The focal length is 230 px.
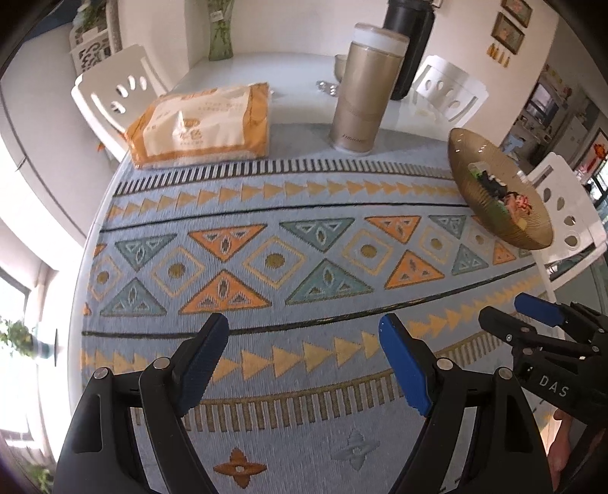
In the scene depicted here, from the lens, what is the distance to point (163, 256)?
211mm

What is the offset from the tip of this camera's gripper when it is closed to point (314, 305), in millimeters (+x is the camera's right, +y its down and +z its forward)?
(12, 11, 76)

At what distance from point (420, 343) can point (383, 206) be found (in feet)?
0.731

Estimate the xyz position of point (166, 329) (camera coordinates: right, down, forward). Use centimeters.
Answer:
(-12.1, 6.8, 17.8)

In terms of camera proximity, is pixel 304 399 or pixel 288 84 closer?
pixel 304 399

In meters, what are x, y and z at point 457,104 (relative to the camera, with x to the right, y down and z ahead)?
(0.536, -0.512, 0.544)

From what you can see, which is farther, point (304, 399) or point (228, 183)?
point (228, 183)

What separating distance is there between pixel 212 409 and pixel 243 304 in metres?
0.098

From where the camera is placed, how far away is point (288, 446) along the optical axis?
142 millimetres

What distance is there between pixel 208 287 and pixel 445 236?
0.289 m

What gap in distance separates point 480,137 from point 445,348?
16.31 inches

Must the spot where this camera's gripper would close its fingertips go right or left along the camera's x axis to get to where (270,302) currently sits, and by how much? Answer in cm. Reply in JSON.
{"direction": "left", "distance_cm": 2.7}

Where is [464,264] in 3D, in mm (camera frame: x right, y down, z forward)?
(211, 14, 249)

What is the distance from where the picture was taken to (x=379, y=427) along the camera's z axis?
15.4 centimetres

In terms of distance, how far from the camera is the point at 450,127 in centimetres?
48.1

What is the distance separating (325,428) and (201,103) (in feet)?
1.201

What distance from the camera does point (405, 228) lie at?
0.263 meters

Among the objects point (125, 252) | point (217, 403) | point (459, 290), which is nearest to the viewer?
point (217, 403)

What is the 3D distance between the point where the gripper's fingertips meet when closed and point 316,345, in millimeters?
74

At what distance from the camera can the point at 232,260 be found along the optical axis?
219 millimetres

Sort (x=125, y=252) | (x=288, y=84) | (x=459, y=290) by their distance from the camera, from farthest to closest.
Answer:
(x=288, y=84), (x=459, y=290), (x=125, y=252)

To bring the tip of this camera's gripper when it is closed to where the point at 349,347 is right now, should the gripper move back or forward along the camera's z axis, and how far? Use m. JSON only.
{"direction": "forward", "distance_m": 0.060}

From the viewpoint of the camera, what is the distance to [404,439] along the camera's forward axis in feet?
0.482

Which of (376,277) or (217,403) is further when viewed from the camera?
(376,277)

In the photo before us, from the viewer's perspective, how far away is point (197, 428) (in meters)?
0.139

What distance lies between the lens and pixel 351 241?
24.5cm

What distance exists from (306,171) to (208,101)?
15.9cm
